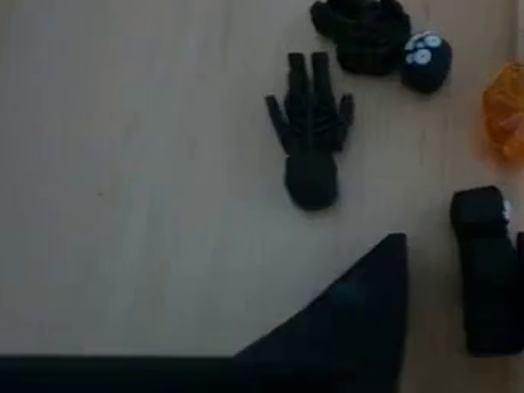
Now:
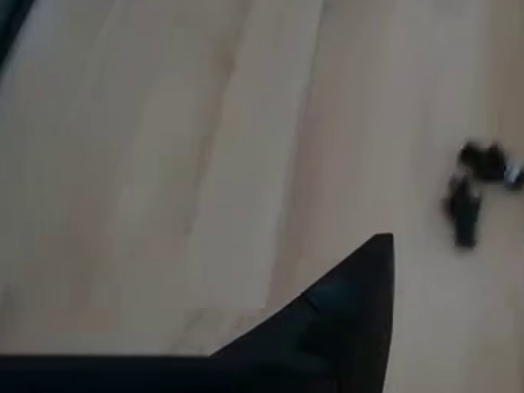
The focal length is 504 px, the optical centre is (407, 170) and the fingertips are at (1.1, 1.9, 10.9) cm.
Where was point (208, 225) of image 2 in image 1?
out of view
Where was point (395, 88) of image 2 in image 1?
out of view
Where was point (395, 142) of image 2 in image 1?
out of view
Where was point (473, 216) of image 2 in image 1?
[337, 141]
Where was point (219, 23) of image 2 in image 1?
out of view
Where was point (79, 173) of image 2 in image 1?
out of view
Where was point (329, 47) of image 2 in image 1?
out of view
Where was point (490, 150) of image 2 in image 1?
[378, 3]
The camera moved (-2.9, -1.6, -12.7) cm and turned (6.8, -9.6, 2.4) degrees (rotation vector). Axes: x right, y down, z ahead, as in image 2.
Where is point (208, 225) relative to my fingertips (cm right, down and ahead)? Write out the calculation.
Same point in image 1: out of view, so can't triangulate
Depth by eye: about 25.5 cm
Right of the camera = (x - centre x) * depth / focal length = (208 - 407) * 25.5 / 504 = -10.1 cm
Down from the camera = (y - centre y) * depth / focal length = (225 - 170) * 25.5 / 504 = 2.8 cm
Offset = (right, down, depth) - fingertips = (-10.1, 2.8, 25.5) - (1.1, 1.9, 10.9) = (-11.2, 0.9, 14.6) cm
Would closing now pinch that exact spot? no
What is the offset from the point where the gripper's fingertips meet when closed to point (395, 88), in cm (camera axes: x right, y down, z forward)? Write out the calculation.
Same point in image 1: out of view, so can't triangulate
Depth by eye: about 27.8 cm
Right of the camera = (x - centre x) * depth / focal length = (395 - 407) * 27.8 / 504 = -0.7 cm
Down from the camera = (y - centre y) * depth / focal length = (88 - 170) * 27.8 / 504 = -4.5 cm
Offset = (right, down, depth) - fingertips = (-0.7, -4.5, 27.8) - (1.1, 1.9, 10.9) = (-1.8, -6.4, 16.9) cm
Would closing now pinch that exact spot? no
